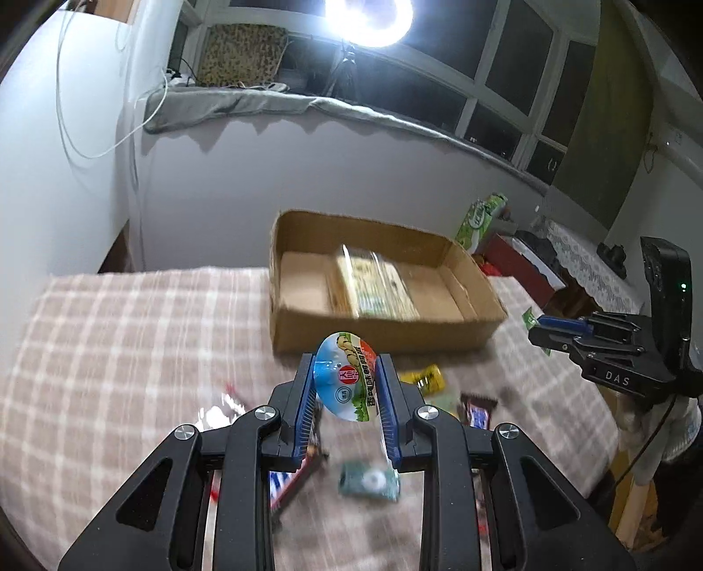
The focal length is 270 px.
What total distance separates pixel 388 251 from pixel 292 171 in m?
0.408

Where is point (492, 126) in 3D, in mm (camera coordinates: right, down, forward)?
(1040, -1187, 1455)

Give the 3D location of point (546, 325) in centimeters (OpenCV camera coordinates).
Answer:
(18.3, 3.0, 19.7)

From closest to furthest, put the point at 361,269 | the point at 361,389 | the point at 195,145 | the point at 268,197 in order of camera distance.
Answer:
1. the point at 361,389
2. the point at 361,269
3. the point at 195,145
4. the point at 268,197

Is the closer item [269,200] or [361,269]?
[361,269]

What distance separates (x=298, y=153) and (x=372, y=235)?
1.301 feet

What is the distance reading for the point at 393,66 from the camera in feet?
3.490

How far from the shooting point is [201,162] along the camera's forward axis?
53.4 centimetres

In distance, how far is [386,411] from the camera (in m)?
0.088

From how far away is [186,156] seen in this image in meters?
0.509

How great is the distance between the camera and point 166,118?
1.369 feet

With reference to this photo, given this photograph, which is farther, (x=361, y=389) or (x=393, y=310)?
(x=393, y=310)

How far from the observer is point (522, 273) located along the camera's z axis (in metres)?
0.783

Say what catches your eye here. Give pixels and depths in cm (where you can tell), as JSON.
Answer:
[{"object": "open cardboard box", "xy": [378, 325], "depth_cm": 22.4}, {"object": "round blue-and-white jelly cup", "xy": [347, 378], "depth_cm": 10.9}, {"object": "checked tablecloth", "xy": [110, 352]}]

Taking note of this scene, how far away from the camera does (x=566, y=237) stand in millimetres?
950

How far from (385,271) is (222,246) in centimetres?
57.4

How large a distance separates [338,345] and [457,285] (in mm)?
300

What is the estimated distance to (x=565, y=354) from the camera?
0.348 m
